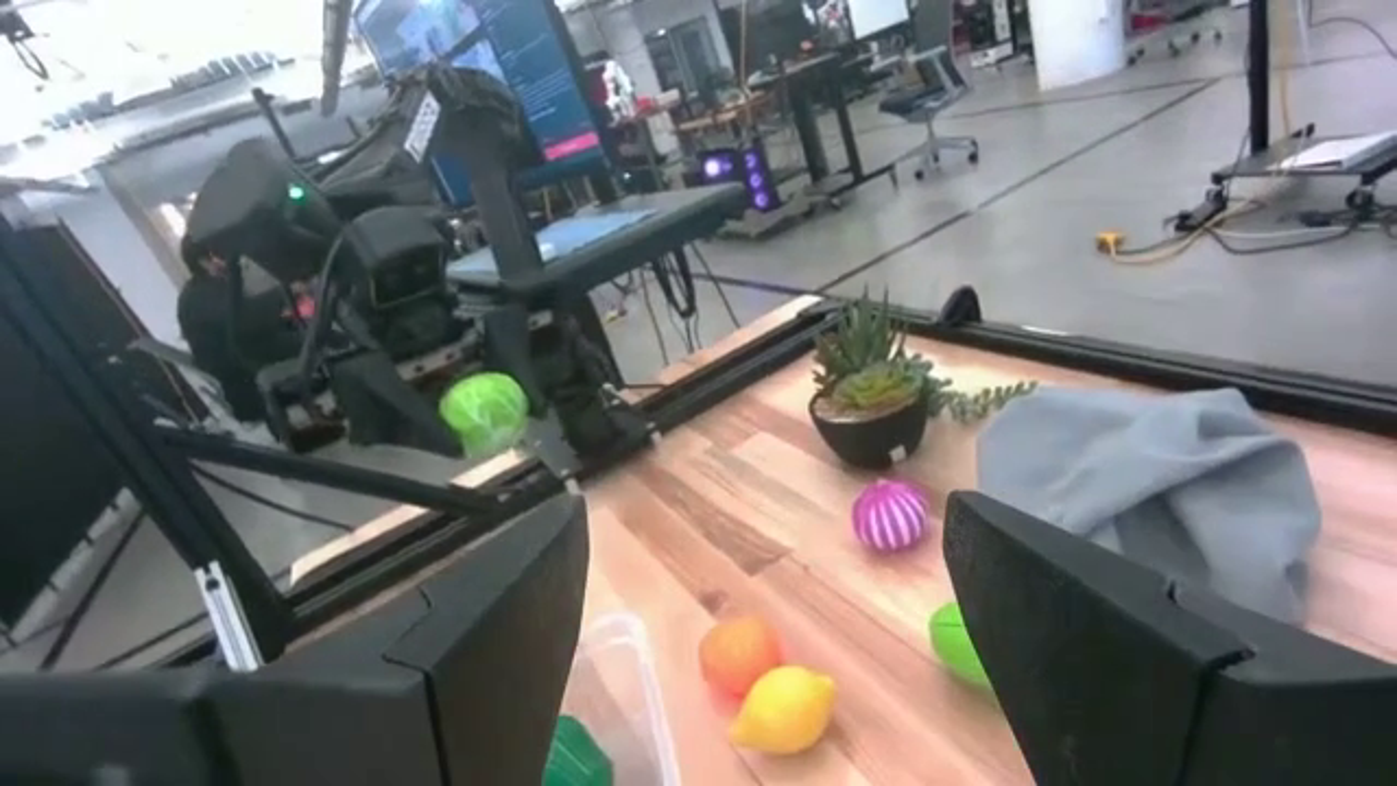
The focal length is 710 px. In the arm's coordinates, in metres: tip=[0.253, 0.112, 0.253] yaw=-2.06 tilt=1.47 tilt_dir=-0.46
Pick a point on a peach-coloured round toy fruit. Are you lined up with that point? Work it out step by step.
Peach-coloured round toy fruit: pixel (738, 647)
Going straight down, the gripper lands: below the image
Error right in the image ~ -0.065 m
Error up in the image ~ 0.233 m
Image right, in the arm's axes = (cos(yaw), sin(yaw)) = (cos(-2.06), sin(-2.06)) = (-0.470, -0.883)
Image up, in the arm's axes = (-sin(yaw), cos(yaw)) = (0.883, -0.470)
Move = error right * image right + error up * image up = -0.065 * (-0.470, -0.883) + 0.233 * (0.883, -0.470) = (0.236, -0.052) m
New position = tip + move = (0.253, 0.112) + (0.236, -0.052) = (0.489, 0.060) m
Distance to move = sqrt(0.236**2 + (-0.052)**2) = 0.242 m
Lined up (within 0.02 m)? 0.242 >= 0.02, so no
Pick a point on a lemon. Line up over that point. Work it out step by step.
Lemon: pixel (782, 719)
Going straight down, the gripper lands: below the image
Error right in the image ~ -0.043 m
Error up in the image ~ 0.175 m
Image right, in the arm's axes = (cos(yaw), sin(yaw)) = (cos(-2.06), sin(-2.06)) = (-0.470, -0.883)
Image up, in the arm's axes = (-sin(yaw), cos(yaw)) = (0.883, -0.470)
Move = error right * image right + error up * image up = -0.043 * (-0.470, -0.883) + 0.175 * (0.883, -0.470) = (0.175, -0.044) m
New position = tip + move = (0.253, 0.112) + (0.175, -0.044) = (0.428, 0.068) m
Distance to move = sqrt(0.175**2 + (-0.044)**2) = 0.180 m
Lined up before the move (within 0.02 m)? 0.180 >= 0.02, so no
